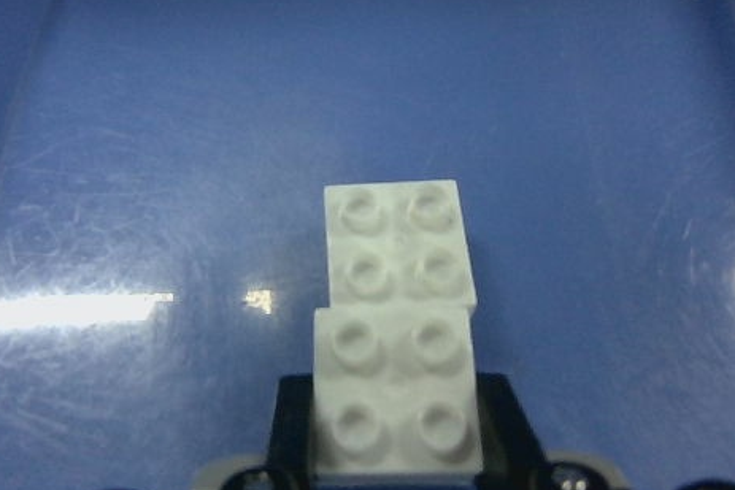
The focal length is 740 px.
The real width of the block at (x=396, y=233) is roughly 1.2 inches.
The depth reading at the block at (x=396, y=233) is 6.6 inches.
